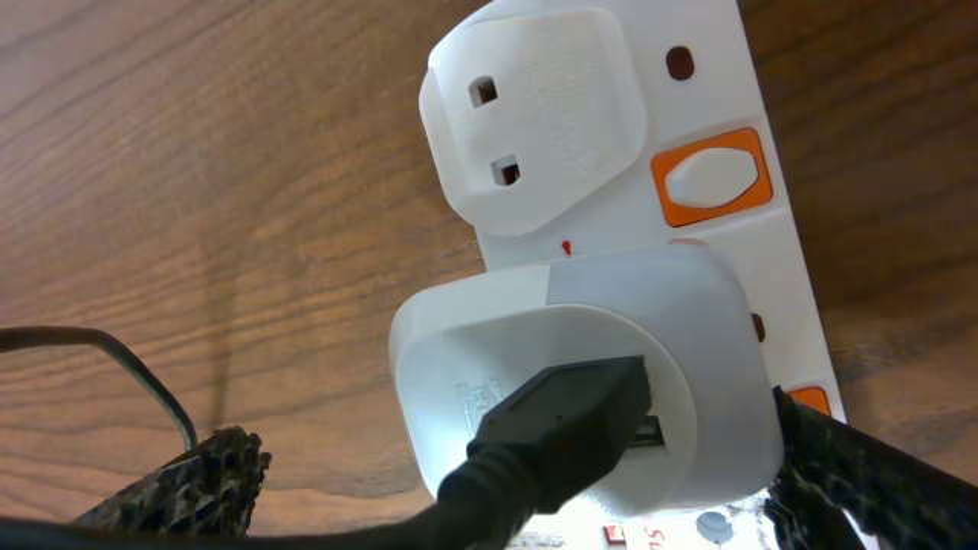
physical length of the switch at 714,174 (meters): 0.018
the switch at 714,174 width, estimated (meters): 0.012
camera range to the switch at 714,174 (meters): 0.099
